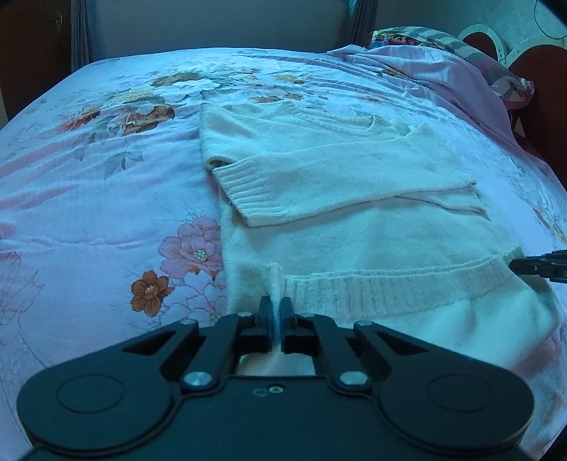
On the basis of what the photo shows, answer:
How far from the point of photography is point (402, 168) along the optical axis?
30.5 cm

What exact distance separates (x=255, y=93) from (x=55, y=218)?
0.39 meters

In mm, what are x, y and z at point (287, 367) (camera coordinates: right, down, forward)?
(6, 69, 132)

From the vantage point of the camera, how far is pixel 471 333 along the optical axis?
6.23 inches

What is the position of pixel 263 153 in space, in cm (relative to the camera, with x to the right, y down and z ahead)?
(-1.4, -9.0, 26.5)

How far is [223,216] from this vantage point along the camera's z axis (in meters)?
0.21

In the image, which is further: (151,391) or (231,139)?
(231,139)

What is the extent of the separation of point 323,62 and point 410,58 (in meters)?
0.36

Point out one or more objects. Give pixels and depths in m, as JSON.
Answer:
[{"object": "floral bed", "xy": [106, 198], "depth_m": 0.220}, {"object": "white knit sweater", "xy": [354, 220], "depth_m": 0.226}]

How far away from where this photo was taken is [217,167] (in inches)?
9.77

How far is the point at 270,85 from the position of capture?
18.88 inches

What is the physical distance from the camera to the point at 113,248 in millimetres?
182

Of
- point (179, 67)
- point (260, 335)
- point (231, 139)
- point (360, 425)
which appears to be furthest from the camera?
point (179, 67)

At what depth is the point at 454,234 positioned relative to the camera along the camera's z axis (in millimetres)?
237

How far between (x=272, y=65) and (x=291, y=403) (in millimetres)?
811

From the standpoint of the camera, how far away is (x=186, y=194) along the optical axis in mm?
234

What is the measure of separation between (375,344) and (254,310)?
90mm

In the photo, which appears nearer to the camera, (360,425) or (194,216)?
(360,425)
